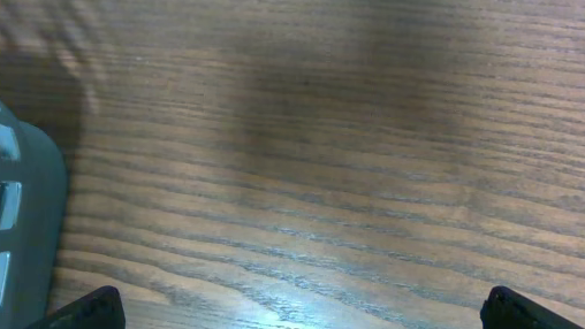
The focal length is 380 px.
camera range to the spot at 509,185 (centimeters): 18.9
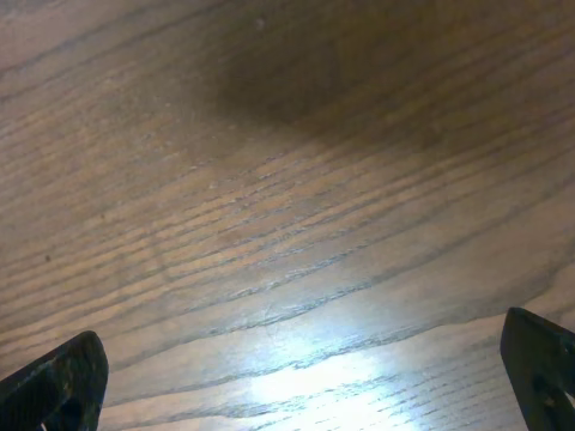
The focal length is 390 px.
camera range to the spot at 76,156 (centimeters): 19.4
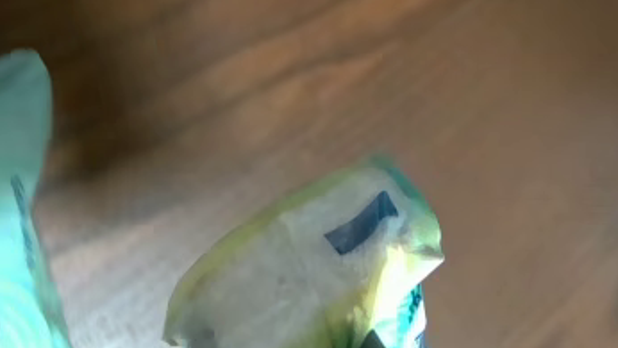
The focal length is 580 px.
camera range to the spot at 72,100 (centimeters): 15.6
